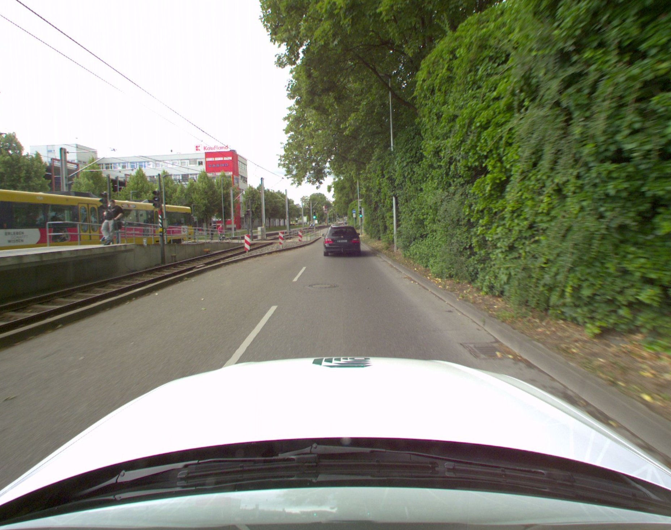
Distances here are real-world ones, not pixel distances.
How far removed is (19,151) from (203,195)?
34.1 metres

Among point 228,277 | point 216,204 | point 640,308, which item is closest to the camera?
point 640,308

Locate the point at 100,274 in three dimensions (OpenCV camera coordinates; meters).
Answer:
(-8.21, 0.30, 12.42)

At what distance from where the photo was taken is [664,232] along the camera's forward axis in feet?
10.6

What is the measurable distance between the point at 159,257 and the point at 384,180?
1122 cm

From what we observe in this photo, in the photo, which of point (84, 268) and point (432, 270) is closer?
point (432, 270)

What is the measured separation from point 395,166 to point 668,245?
35.0ft

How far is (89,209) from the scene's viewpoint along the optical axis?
774 inches

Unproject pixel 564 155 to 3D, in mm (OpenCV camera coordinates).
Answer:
(2382, -1123, 3537)

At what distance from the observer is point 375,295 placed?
7685 millimetres

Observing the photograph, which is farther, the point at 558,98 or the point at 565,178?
the point at 565,178

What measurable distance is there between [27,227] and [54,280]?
375 inches

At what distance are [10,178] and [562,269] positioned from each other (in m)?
44.8

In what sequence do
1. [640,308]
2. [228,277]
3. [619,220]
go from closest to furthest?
[619,220] < [640,308] < [228,277]

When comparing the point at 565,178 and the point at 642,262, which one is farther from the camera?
the point at 565,178

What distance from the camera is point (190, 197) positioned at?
61809 mm

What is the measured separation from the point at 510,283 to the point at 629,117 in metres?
2.67

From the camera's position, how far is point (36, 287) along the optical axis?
9.82 meters

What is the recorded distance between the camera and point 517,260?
4753mm

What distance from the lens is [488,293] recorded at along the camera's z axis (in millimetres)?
6288

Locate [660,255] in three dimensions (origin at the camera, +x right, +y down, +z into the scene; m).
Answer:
(3.10, -0.10, 3.36)

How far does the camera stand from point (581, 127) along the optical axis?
127 inches

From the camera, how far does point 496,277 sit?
222 inches
